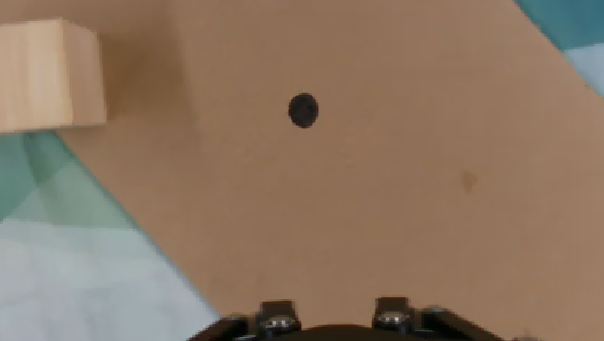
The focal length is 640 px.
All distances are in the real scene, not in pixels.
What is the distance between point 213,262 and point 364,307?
10.4 centimetres

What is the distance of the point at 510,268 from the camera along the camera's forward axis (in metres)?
0.428

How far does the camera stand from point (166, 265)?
1.446 feet

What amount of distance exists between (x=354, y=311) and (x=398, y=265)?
4.2cm

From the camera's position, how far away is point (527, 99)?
0.423 metres

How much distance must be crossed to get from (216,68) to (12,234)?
0.175 meters

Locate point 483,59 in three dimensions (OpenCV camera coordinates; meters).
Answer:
(0.121, -0.074, 0.423)

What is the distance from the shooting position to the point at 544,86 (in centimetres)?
42.3

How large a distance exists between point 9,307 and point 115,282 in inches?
2.84

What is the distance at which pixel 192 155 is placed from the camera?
43.3 centimetres

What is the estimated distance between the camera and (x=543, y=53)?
422 mm

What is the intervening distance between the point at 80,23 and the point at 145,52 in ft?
0.150

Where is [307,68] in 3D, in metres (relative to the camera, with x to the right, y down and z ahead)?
(0.003, -0.068, 0.427)

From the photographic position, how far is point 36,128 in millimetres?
377

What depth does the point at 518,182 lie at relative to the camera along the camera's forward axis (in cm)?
42.6

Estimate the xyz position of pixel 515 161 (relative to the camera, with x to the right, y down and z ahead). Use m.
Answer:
(0.143, -0.006, 0.425)

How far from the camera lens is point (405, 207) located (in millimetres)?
428

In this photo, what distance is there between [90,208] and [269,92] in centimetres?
14.2
